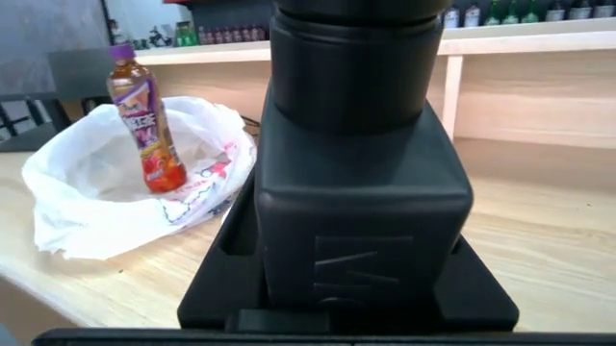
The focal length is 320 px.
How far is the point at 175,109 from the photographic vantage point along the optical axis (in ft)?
1.86

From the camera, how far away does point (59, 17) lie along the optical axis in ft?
2.28

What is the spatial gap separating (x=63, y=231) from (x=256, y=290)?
413 millimetres

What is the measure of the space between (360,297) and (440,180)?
32 millimetres

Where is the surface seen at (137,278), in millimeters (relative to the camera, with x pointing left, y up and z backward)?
(182, -113, -335)

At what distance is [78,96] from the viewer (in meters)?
0.74

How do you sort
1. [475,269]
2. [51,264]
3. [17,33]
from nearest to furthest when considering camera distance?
1. [475,269]
2. [51,264]
3. [17,33]

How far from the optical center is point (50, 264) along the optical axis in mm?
370

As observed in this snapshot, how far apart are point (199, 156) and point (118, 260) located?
0.27 meters

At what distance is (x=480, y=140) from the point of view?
1.696 ft

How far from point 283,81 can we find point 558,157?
1.752 feet

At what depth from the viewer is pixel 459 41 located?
395 millimetres

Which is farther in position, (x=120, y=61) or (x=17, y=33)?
(x=17, y=33)

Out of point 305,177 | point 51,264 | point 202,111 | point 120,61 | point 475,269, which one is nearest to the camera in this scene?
point 305,177

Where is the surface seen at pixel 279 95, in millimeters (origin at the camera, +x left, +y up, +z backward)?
(6, 16, -66)

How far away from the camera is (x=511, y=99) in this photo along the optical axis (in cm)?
46.8

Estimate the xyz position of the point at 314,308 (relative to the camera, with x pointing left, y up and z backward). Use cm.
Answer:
(-0.2, -3.1, -7.1)

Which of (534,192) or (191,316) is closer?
(191,316)

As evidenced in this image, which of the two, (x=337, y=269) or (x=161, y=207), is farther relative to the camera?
(x=161, y=207)

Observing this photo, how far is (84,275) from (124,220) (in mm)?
73

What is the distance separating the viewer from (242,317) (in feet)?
0.20

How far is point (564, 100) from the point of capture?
44.0cm

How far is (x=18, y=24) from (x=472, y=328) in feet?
3.31
